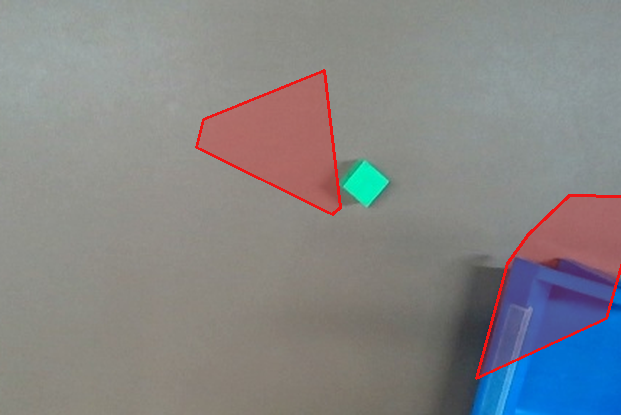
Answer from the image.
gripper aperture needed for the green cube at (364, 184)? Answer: Roughly 4.4 centimeters.
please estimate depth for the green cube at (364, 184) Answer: Roughly 57.9 centimeters.
